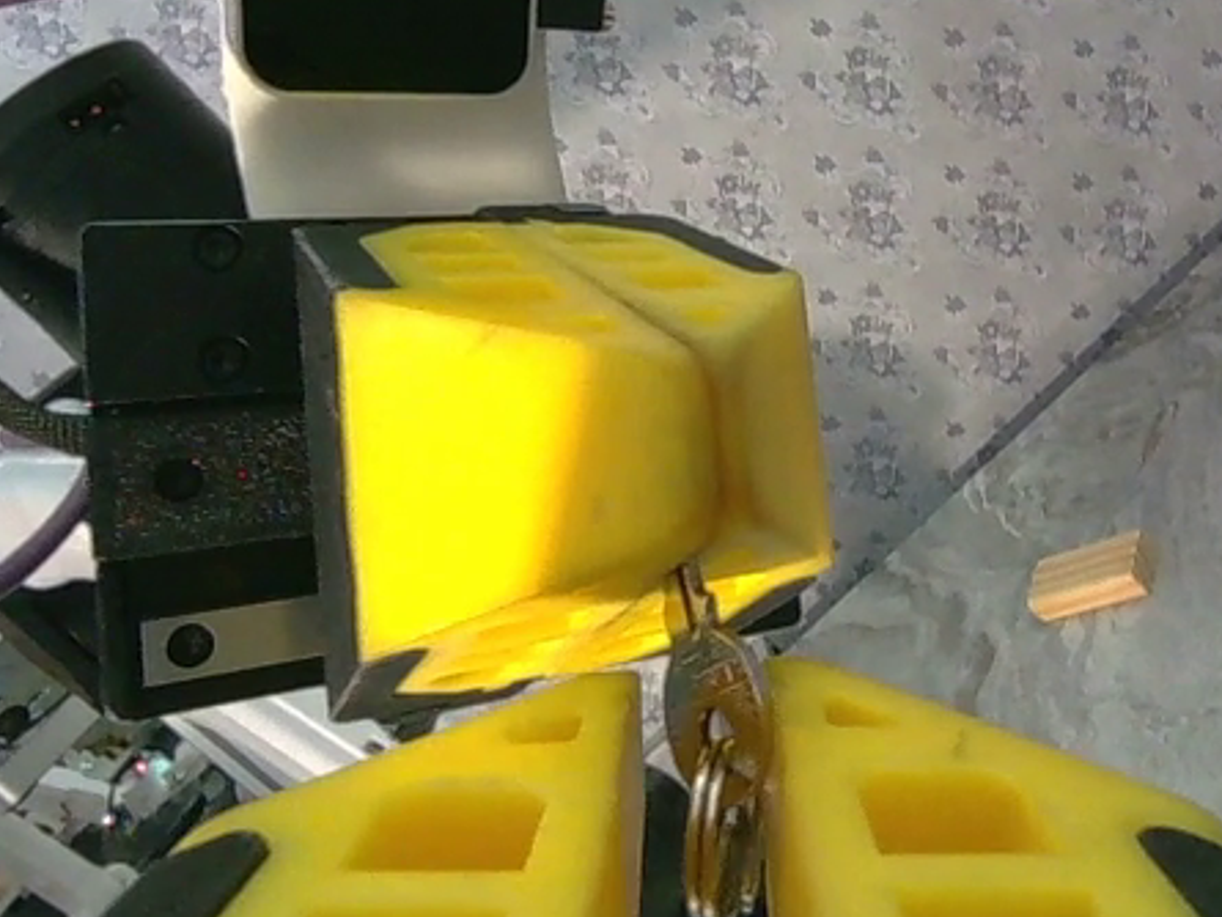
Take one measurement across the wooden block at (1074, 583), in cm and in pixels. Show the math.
Physical size ≈ 6.3 cm
Edge pixels: (1027, 599), (1155, 558)
Size in the image = sqrt((1155 - 1027)^2 + (599 - 558)^2) = 134 px
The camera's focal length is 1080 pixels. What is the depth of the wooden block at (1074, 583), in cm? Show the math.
Depth = focal length * physical size / size in the image = 1080 * 6.3 / 134 = 50.8 cm
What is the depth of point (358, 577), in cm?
9.6
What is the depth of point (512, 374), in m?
0.090
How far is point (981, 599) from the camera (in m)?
0.581
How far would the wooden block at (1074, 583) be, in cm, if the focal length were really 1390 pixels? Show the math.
Depth = focal length * physical size / size in the image = 1390 * 6.3 / 134 = 65.4 cm
